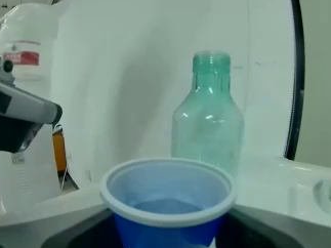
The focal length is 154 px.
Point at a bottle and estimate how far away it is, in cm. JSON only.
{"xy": [206, 127], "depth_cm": 24.2}
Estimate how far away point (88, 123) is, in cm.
90.9
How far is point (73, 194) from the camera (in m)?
0.20
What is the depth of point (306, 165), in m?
0.24
